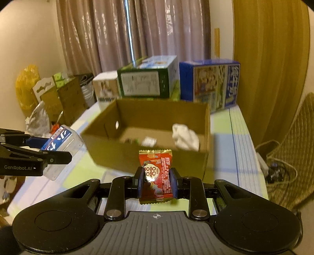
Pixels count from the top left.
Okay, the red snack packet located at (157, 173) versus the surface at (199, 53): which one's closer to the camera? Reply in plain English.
Comparing the red snack packet located at (157, 173) and the surface at (199, 53), the smaller distance from the camera belongs to the red snack packet located at (157, 173).
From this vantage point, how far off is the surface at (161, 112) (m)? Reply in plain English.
The camera is separated from the surface at (161, 112) by 0.503 m.
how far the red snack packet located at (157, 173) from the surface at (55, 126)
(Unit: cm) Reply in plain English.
The estimated distance from the surface at (55, 126) to the red snack packet located at (157, 173) is 129.1 cm.
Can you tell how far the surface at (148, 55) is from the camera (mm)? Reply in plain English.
From the lens, the surface at (148, 55) is about 1413 mm away.
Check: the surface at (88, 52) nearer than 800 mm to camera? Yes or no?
no
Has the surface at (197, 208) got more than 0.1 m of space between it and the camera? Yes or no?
no
